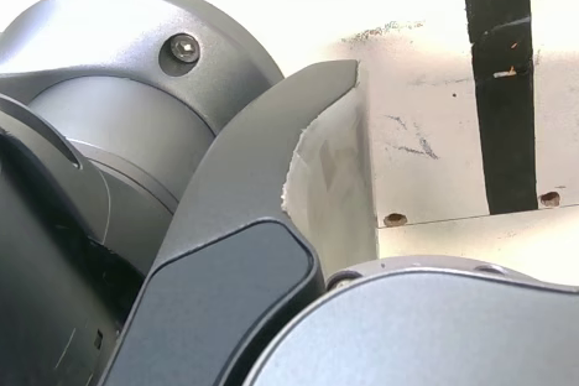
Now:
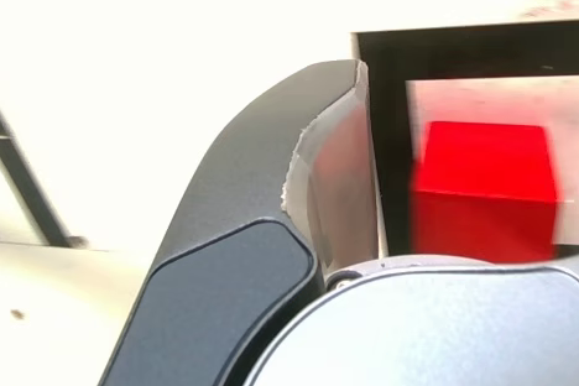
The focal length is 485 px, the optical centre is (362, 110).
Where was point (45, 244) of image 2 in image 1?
[491, 212]
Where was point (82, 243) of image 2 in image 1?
[554, 200]
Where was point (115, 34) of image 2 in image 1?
out of view
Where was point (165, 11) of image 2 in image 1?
out of view
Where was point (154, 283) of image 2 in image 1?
on the gripper
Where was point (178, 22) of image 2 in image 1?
out of view
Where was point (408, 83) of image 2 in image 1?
out of view
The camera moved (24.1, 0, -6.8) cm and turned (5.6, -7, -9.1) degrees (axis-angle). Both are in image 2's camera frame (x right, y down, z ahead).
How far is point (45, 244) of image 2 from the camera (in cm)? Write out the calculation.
Match in image 1: (491, 212)
Lens distortion: small
Corrected for the turn = (491, 212) rotated by (-5.6, 7, 9.1) degrees = (538, 293)
Disparity in x = 538 - 45 = 493 px
Pixels from centre = 538 - 362 = 176 px
Depth = (focal length * move right - pixels from centre * move ahead) / disparity = (485 * 24.1 - 176 * (-6.8)) / 493 = (11688.5 - (-1196.8)) / 493 = 12885.3 / 493 = 26.1 cm
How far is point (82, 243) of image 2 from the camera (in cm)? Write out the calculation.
Match in image 1: (554, 200)
Lens distortion: small
Corrected for the turn = (554, 200) rotated by (-5.6, 7, 9.1) degrees = (610, 294)
Disparity in x = 610 - 82 = 528 px
Pixels from centre = 610 - 362 = 248 px
Depth = (focal length * move right - pixels from centre * move ahead) / disparity = (485 * 24.1 - 248 * (-6.8)) / 528 = (11688.5 - (-1686.4)) / 528 = 13374.9 / 528 = 25.3 cm
